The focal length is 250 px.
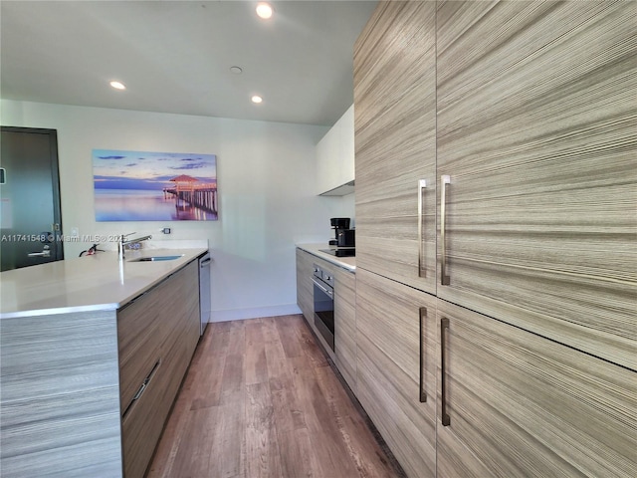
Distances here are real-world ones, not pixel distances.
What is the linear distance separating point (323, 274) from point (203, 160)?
2.17 metres

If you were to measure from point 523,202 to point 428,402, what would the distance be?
776 mm

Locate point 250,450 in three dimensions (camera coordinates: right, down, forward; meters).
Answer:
(-0.36, 1.12, 1.32)

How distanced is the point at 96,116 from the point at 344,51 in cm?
290

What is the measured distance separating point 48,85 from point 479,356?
12.9 ft

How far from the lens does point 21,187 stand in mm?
2740

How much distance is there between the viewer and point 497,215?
66 centimetres

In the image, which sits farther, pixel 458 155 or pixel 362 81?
pixel 362 81

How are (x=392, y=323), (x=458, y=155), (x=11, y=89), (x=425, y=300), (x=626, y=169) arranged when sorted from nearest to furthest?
(x=626, y=169) → (x=458, y=155) → (x=425, y=300) → (x=392, y=323) → (x=11, y=89)

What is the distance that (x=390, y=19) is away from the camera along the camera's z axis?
3.62 feet

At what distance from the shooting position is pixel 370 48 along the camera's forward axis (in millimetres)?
1292

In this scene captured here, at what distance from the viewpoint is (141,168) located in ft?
9.67

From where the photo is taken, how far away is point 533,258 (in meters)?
0.58

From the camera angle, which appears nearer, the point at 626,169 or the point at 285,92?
the point at 626,169

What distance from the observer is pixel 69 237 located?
2.86 meters

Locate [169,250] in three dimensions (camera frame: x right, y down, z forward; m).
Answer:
(-1.66, 0.13, 2.78)

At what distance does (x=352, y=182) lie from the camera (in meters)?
2.29

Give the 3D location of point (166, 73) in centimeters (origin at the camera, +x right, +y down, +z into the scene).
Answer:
(-135, -148, 222)

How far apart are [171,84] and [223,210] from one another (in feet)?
4.59

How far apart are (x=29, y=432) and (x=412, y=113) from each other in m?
1.69

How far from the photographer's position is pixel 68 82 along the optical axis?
2357 mm

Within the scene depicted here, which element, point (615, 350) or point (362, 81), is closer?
point (615, 350)

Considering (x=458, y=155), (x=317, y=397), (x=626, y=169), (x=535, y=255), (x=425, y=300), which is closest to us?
(x=626, y=169)
